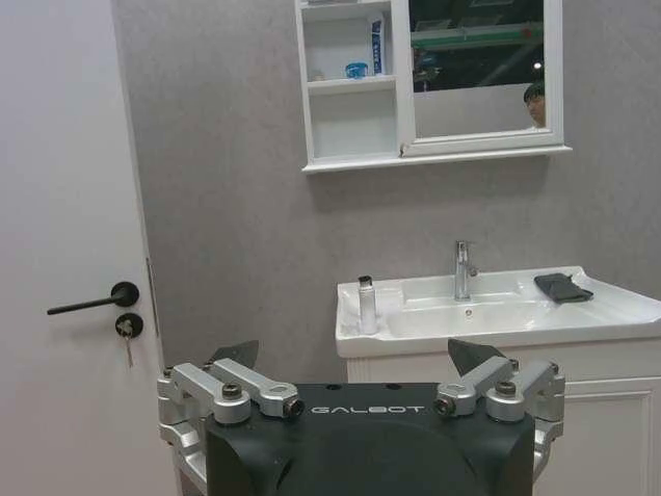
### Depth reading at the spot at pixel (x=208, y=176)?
about 1.27 m

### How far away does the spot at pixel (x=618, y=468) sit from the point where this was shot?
about 0.90 m

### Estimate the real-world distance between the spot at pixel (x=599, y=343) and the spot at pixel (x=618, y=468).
about 0.31 m

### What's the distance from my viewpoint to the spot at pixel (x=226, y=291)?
about 1.32 m

